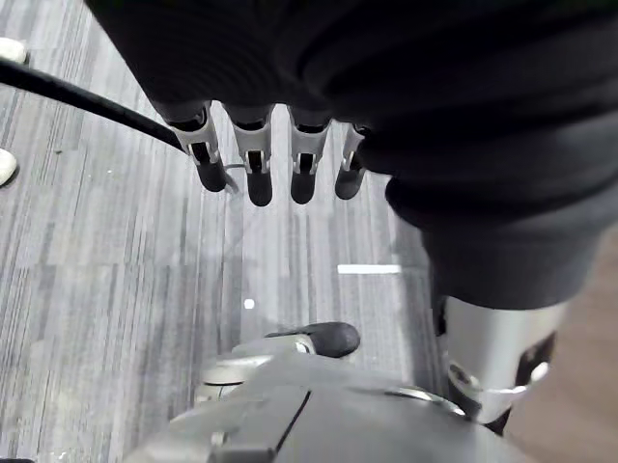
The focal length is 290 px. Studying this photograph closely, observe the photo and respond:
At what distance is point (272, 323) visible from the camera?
58.4 centimetres

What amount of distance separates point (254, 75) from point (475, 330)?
0.273ft

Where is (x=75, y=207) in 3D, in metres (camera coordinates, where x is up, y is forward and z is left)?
(0.071, 0.641, 0.530)

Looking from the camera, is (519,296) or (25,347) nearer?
(519,296)

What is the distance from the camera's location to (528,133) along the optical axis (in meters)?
0.04

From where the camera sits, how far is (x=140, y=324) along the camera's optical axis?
0.58 meters

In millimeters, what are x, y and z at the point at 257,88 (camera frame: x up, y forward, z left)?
(41, 78, 16)

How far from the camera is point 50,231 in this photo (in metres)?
0.63

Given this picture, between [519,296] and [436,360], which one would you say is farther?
[436,360]

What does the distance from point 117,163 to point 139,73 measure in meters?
0.73

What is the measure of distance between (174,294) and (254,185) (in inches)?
19.94

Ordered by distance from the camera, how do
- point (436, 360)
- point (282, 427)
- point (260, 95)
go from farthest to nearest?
point (436, 360), point (282, 427), point (260, 95)

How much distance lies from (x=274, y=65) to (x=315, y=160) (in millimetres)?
110

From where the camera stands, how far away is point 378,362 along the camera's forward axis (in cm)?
56.4

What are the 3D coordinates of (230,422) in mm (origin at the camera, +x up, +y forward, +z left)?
(-74, 120, 36)

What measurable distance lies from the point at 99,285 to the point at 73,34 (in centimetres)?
67.1

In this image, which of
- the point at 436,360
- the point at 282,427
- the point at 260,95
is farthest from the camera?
the point at 436,360

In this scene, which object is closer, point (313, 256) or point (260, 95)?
point (260, 95)

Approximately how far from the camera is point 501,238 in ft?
0.17

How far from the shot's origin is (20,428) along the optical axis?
0.53 meters

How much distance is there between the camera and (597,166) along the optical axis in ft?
0.15

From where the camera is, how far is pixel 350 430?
108 mm

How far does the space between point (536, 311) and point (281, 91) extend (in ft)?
0.26
